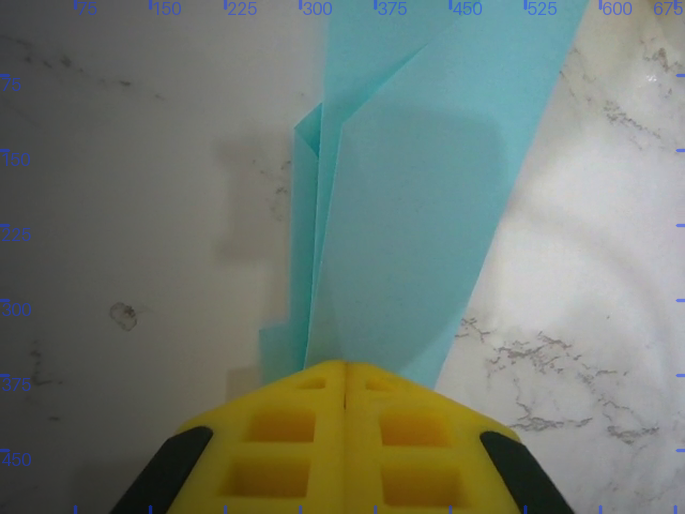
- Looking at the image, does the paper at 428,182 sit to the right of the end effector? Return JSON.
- {"value": true}
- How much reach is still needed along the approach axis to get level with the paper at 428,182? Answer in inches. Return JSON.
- {"value_in": 1.3}
